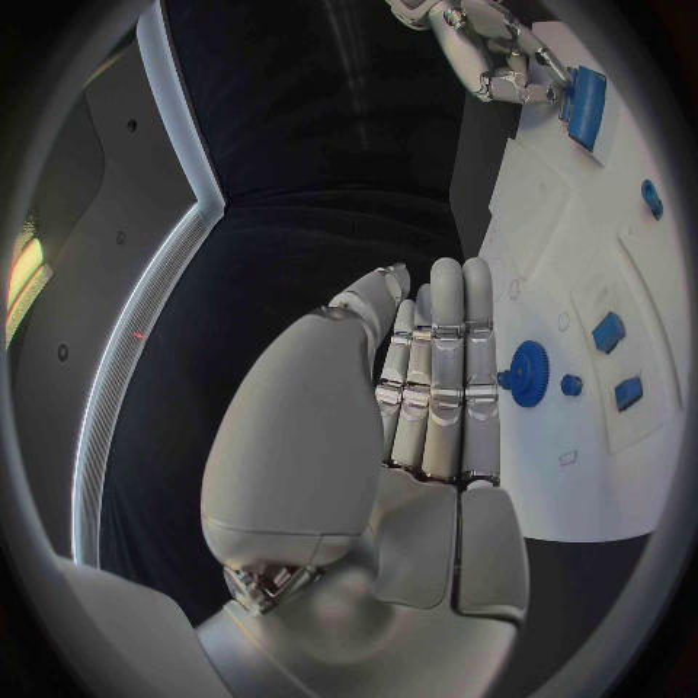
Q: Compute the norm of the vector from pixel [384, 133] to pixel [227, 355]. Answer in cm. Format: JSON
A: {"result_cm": 102.1}
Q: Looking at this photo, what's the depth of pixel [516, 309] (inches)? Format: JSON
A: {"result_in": 8.0}
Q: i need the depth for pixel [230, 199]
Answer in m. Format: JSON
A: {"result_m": 1.157}
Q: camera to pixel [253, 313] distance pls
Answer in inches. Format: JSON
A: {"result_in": 29.5}
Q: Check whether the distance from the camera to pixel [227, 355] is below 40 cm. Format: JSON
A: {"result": false}
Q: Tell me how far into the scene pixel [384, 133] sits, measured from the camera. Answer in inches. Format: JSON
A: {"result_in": 26.5}
